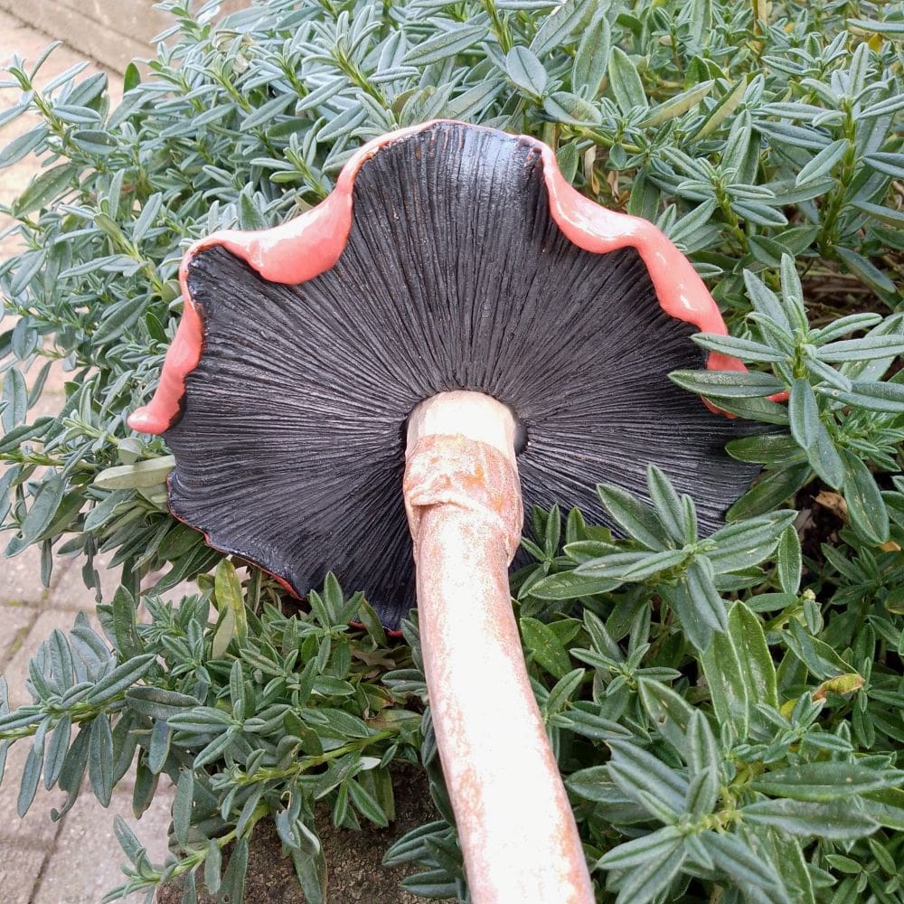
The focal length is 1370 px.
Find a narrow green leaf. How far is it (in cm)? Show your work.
Location: (811, 819)
Opposite edges: (740, 812), (878, 824)
Span in pixels = √((878 - 740)² + (824 - 812)²) = 139 px
Actual span ≈ 3.3 cm
Depth = focal length × actual span / span in pixels = 1370 × 3.3 / 139 = 32.5 cm
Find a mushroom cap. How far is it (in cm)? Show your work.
Location: (419, 339)
Opposite edges: (135, 425), (713, 303)
Span in pixels = √((713 - 135)² + (425 - 303)²) = 591 px
Actual span ≈ 18.8 cm
Depth = focal length × actual span / span in pixels = 1370 × 18.8 / 591 = 43.6 cm
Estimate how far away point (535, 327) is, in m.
0.424
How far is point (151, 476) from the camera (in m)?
0.476
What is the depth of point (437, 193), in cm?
38.2
